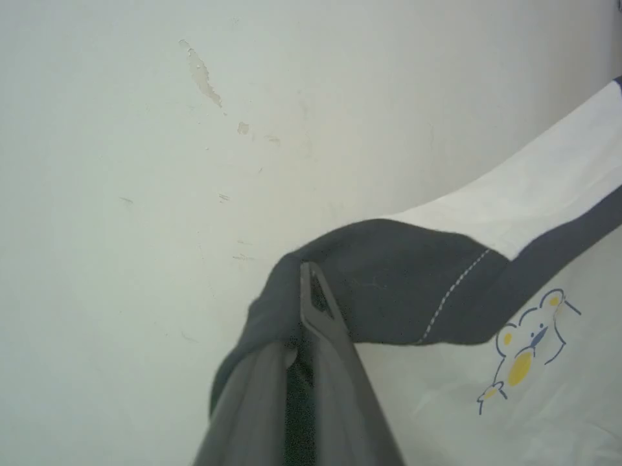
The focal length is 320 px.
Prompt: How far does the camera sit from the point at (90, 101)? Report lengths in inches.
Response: 13 inches

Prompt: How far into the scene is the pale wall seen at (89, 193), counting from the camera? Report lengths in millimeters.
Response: 364 millimeters

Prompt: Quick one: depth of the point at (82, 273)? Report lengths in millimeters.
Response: 374 millimeters

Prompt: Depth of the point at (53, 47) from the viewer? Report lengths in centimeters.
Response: 31 centimeters

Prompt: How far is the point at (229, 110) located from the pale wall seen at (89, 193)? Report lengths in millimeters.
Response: 190 millimeters

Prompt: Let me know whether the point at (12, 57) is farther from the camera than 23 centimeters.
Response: Yep

